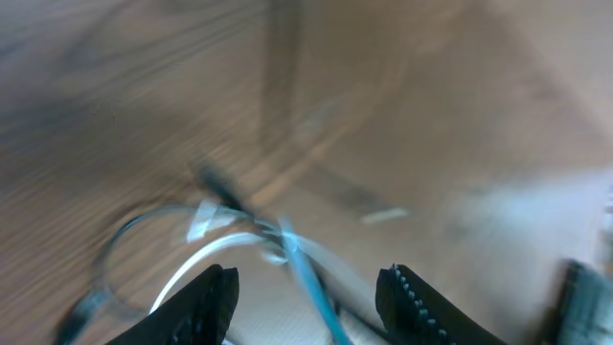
Query: Any idea how far pixel (351, 38) is from pixel (117, 62) in cm?
Result: 31.7 cm
Query: Taking 30 cm as the threshold, is pixel (351, 38) beyond it from the camera?
Result: yes
Query: I'm checking: pixel (301, 155) further than 20 cm from the camera?
Result: yes
Query: Going by depth from the camera, is pixel (424, 34) the nearer one relative to pixel (494, 325)?
Result: no
Query: Give the depth of pixel (229, 107) relative to the camera. Report lengths in cm.
Result: 36.2 cm
Query: Which is nearest the camera out of pixel (117, 62) and pixel (158, 296)?
Result: pixel (158, 296)
Query: Estimate how far pixel (494, 325) lies from pixel (424, 34) in the physical scene. Report lengths in cm.
Result: 46.2 cm
Query: I need the actual distance from pixel (301, 155) to pixel (158, 296), not the on-screen one. Report lengths in cm.
Result: 20.7 cm
